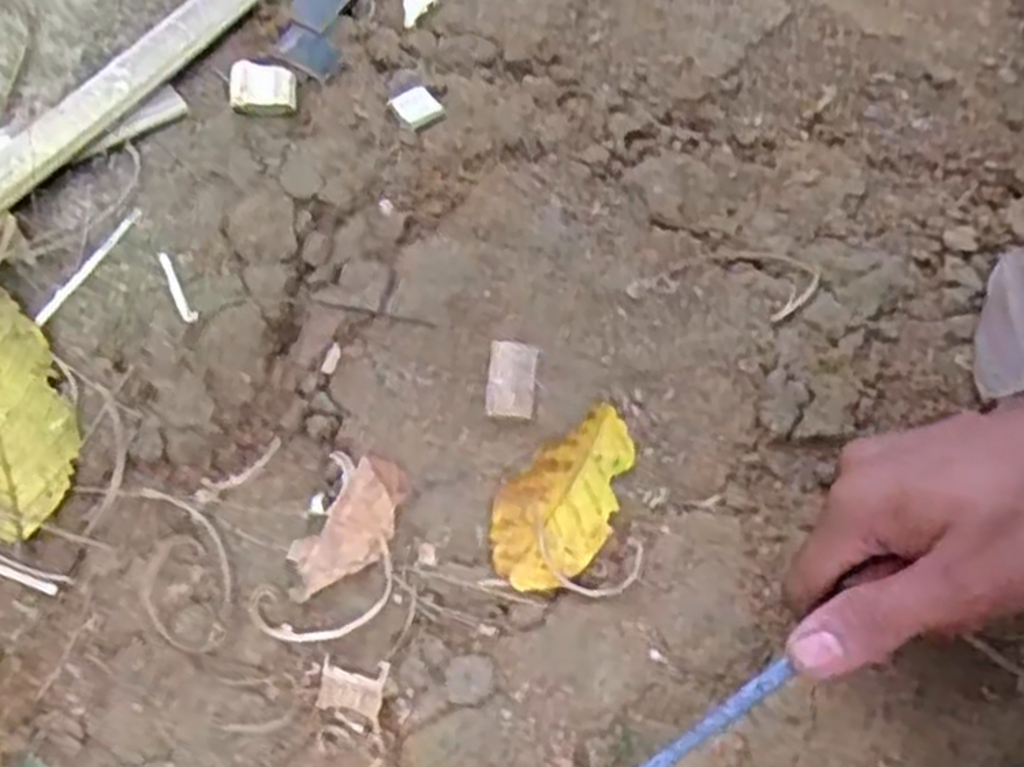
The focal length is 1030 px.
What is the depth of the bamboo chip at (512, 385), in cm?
44.8
